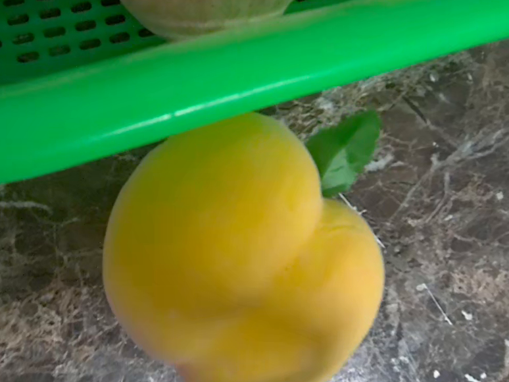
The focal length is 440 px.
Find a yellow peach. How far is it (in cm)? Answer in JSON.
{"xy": [241, 265], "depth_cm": 10.5}
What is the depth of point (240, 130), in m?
0.118
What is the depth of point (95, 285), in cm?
16.8
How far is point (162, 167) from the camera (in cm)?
12.0
